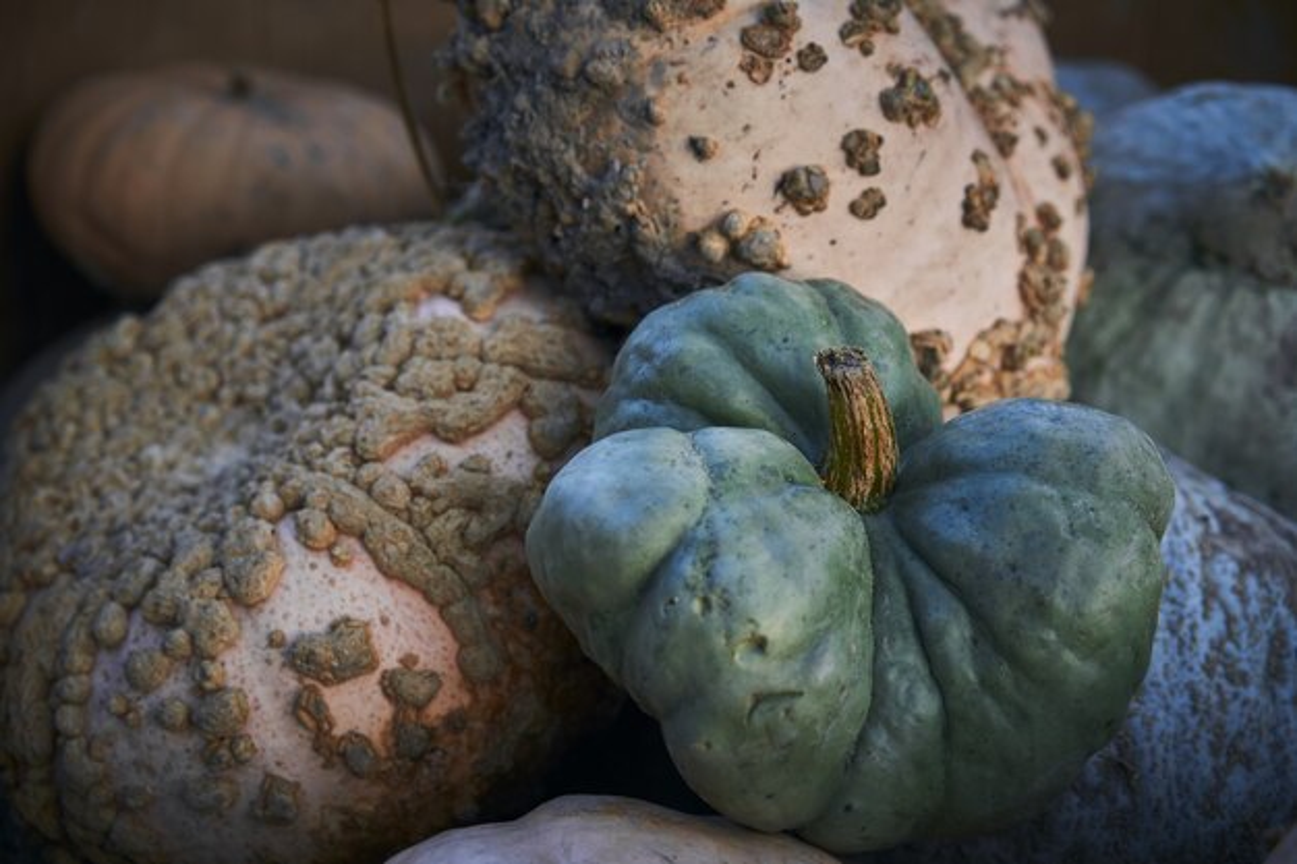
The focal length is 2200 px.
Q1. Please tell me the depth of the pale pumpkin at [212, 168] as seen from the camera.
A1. It's 111.0 centimeters away.

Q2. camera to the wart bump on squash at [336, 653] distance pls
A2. Roughly 74.2 centimeters from the viewpoint.

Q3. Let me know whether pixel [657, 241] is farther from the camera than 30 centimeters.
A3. Yes.

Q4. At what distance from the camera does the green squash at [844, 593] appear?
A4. The camera is 67.9 centimeters from the green squash at [844, 593].

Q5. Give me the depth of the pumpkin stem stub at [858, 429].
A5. Estimated at 70.6 centimeters.

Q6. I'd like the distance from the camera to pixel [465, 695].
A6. Estimated at 76.3 centimeters.

